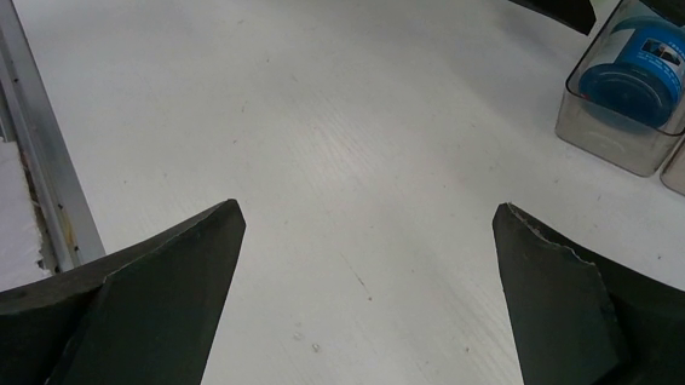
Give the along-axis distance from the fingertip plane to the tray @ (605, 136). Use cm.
13.9
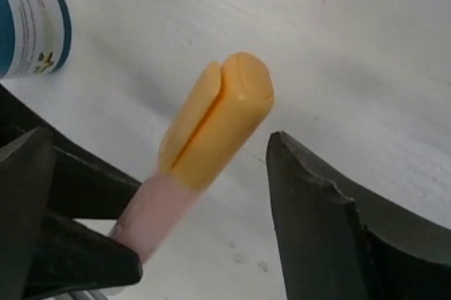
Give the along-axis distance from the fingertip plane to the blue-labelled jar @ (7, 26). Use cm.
14.1
